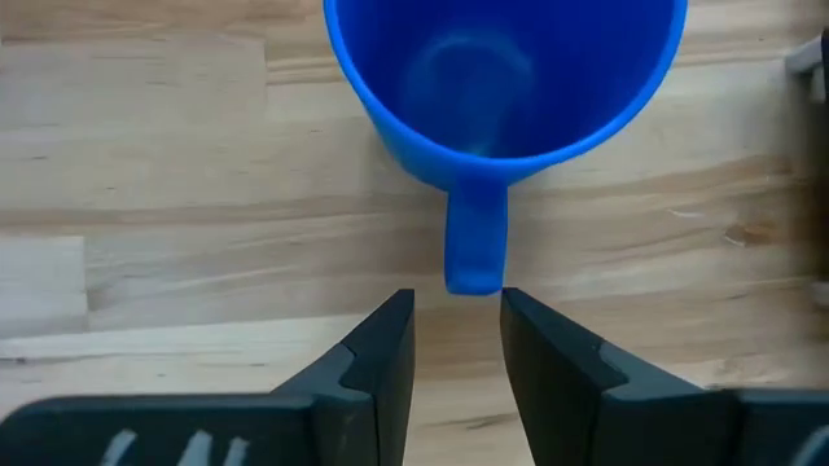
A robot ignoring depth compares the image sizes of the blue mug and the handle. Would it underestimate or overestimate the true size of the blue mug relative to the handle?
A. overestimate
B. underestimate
B
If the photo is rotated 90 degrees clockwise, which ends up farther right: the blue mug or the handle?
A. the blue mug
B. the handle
A
